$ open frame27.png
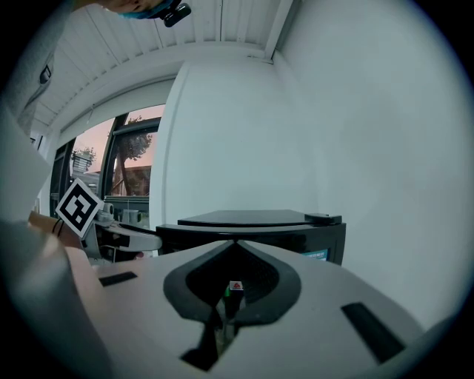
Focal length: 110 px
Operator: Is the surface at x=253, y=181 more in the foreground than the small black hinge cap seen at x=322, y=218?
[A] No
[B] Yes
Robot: A
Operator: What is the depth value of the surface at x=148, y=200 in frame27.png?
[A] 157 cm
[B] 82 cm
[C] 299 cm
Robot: B
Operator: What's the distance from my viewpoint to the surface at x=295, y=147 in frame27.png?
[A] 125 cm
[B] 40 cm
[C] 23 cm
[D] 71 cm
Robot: D
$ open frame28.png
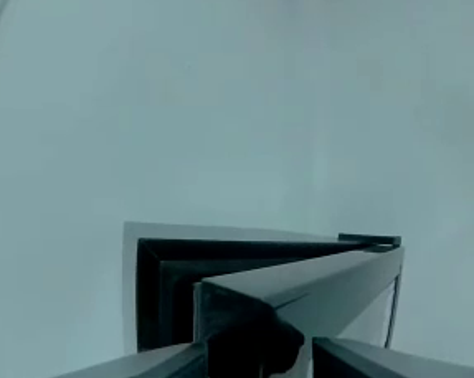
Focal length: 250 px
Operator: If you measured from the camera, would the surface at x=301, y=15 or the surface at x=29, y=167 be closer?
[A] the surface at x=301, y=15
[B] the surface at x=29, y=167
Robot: B
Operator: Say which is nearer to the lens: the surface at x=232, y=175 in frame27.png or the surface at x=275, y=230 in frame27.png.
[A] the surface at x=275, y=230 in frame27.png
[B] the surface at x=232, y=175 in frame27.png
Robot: A
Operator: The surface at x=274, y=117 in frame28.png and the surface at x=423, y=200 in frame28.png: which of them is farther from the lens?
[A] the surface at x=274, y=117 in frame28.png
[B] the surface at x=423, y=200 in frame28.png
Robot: A
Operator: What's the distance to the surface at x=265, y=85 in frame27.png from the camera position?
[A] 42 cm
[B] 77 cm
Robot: B
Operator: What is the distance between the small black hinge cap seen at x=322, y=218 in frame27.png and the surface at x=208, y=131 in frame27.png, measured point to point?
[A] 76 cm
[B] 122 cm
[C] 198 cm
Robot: A
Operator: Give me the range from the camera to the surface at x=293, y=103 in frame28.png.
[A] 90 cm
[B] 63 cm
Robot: A
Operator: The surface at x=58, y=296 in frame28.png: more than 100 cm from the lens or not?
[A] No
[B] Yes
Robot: A
